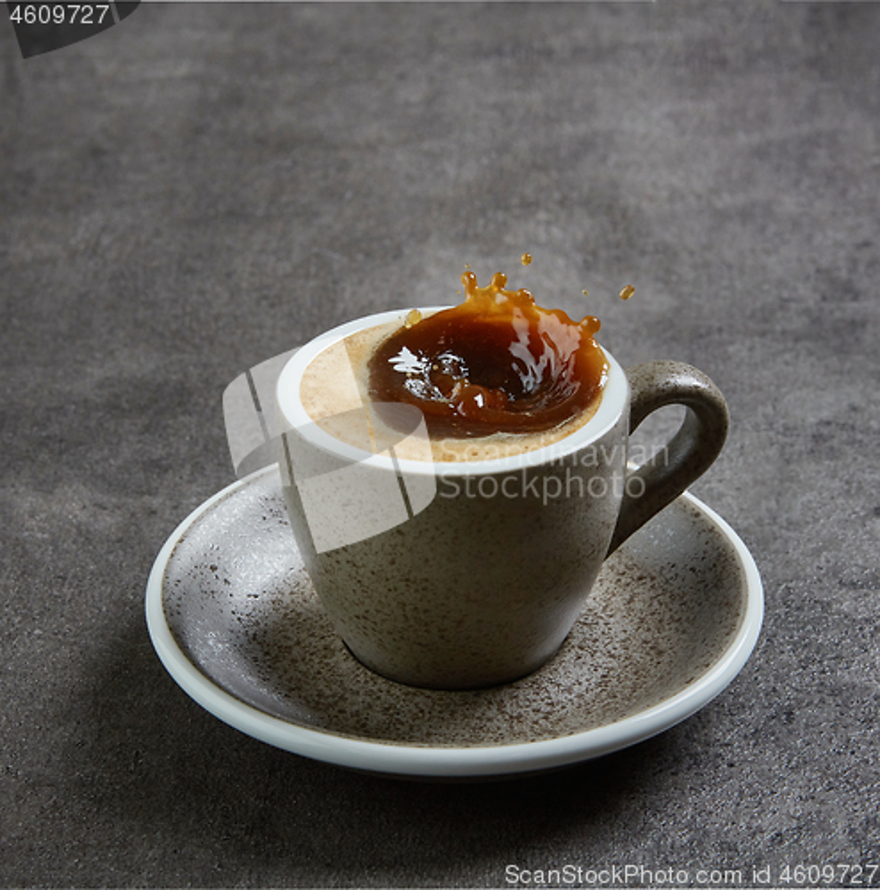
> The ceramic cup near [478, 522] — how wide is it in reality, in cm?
7.7 centimetres
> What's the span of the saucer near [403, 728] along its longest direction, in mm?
114 millimetres
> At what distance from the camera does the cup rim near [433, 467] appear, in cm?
29.2 centimetres
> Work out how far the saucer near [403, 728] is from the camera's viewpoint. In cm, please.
31.0 centimetres
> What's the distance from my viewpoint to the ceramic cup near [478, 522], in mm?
296 millimetres
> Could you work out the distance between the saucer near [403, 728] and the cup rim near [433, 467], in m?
0.052 metres
